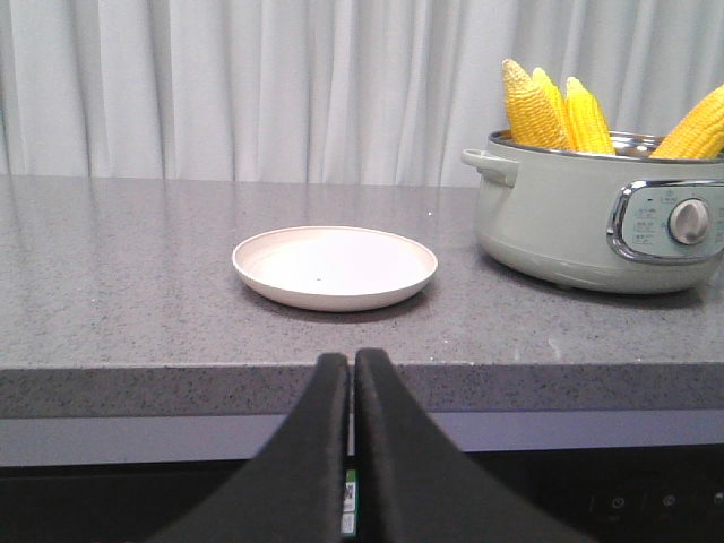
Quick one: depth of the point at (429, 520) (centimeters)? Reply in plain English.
The distance from the camera to the point at (429, 520) is 6.1 centimeters.
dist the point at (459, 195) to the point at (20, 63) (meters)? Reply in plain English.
The distance from the point at (459, 195) to the point at (20, 63) is 0.740 meters.
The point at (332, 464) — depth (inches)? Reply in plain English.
The point at (332, 464) lies at roughly 3.0 inches from the camera.
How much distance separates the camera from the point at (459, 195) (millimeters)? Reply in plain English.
The estimated depth of the point at (459, 195) from the camera is 948 millimeters.
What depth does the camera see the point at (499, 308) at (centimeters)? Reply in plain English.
Measured from the camera, the point at (499, 308) is 49.9 centimeters away.
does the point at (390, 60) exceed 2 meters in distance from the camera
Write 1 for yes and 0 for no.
0
